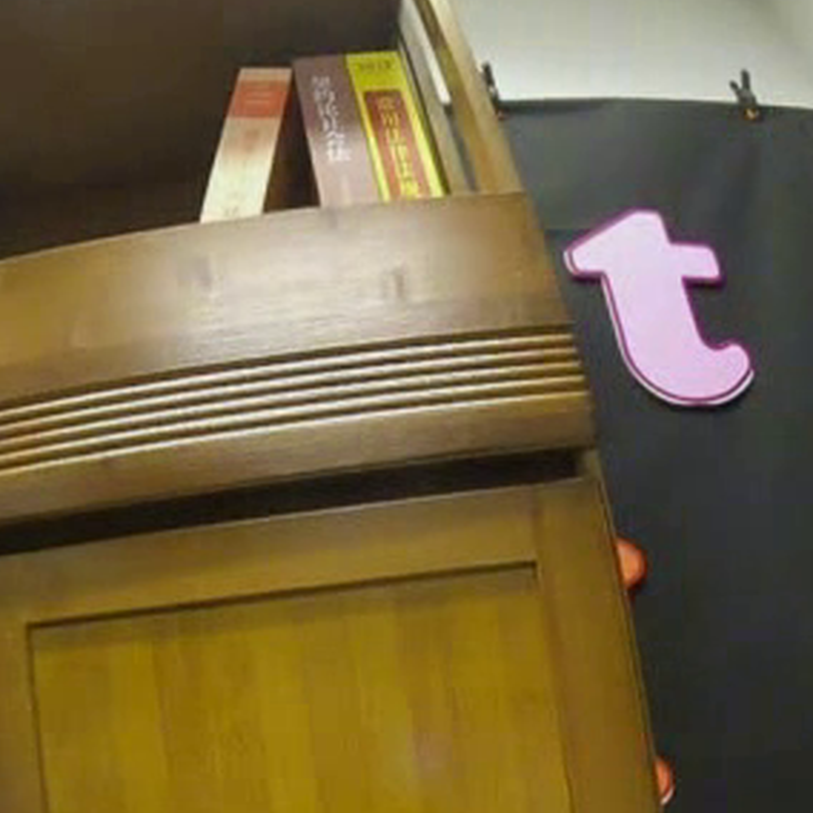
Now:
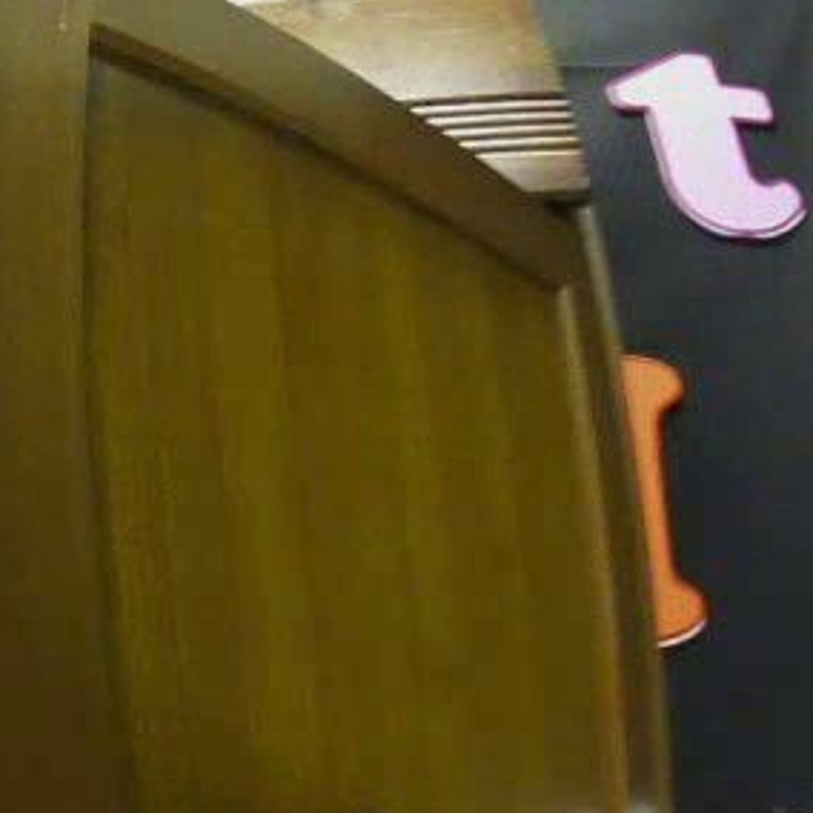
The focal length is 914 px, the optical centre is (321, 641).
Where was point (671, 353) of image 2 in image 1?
[633, 531]
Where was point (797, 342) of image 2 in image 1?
[750, 505]
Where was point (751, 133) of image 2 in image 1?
[701, 292]
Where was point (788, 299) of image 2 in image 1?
[741, 462]
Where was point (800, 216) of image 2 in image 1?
[749, 378]
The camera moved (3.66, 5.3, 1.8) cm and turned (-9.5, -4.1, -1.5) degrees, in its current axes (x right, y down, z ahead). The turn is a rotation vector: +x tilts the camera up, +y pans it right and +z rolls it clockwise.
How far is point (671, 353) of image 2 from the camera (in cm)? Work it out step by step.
Same point in image 1: (633, 531)
Lens distortion: too large to triangulate
Depth by eye ~ 80.7 cm
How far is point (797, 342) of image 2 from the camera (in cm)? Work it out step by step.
Same point in image 1: (750, 505)
Lens distortion: too large to triangulate
Depth by eye ~ 79.2 cm
